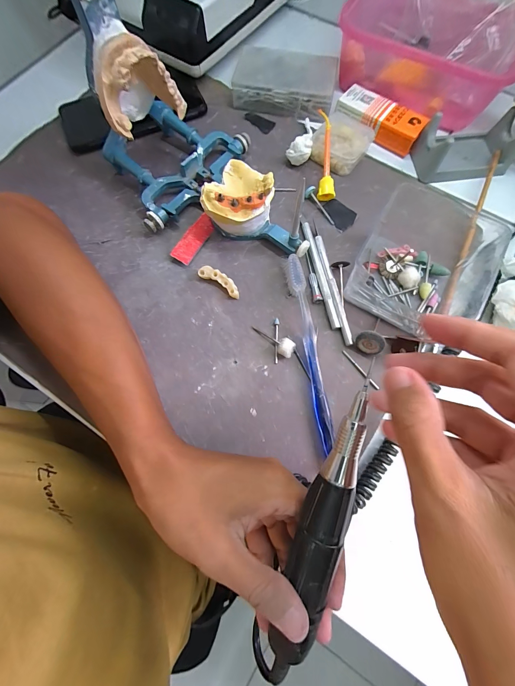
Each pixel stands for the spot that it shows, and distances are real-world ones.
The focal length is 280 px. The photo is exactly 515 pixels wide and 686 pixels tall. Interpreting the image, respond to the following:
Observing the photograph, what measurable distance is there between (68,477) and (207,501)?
0.162 m

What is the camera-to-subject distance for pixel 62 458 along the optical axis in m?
0.256

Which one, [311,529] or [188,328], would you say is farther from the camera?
[188,328]

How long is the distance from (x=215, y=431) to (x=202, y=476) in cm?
6.3

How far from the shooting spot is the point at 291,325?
26.0 centimetres

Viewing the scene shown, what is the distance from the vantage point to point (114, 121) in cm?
23.1

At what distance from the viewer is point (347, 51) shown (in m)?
0.312

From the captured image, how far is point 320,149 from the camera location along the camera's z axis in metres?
0.306

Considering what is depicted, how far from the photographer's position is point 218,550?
0.152 meters

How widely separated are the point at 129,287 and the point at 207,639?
0.651m

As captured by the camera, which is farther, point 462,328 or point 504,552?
point 462,328

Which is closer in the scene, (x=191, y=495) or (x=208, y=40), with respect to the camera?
(x=191, y=495)

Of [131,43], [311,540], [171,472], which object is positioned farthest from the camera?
[131,43]

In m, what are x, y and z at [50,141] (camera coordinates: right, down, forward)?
(-0.242, -0.236, 0.325)

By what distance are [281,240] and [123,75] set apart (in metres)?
0.173

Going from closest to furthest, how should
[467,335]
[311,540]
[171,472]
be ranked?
[467,335] → [311,540] → [171,472]

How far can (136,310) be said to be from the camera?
266 mm

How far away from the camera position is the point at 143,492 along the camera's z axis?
170mm

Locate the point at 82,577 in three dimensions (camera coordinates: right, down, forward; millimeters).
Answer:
(-126, 168, 199)

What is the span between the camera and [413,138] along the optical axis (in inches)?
11.82

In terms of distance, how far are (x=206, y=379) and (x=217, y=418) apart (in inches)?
1.37

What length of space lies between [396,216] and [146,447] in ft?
1.004

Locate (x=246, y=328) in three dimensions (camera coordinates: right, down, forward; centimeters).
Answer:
(-1.0, -1.3, 26.1)
